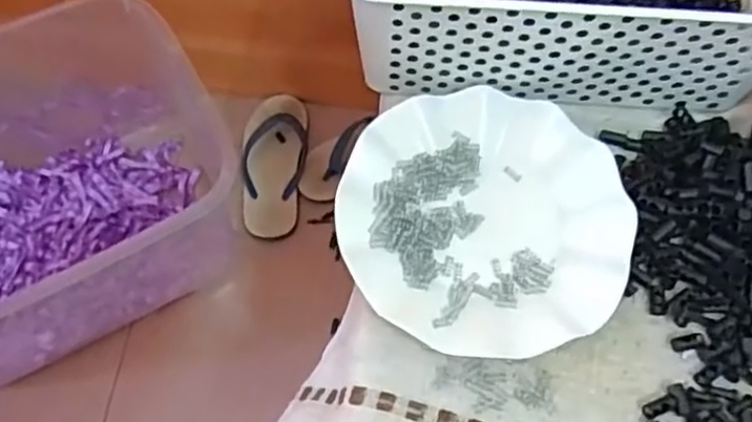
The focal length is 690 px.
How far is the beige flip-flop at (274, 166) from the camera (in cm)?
103.4
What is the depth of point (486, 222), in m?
0.439
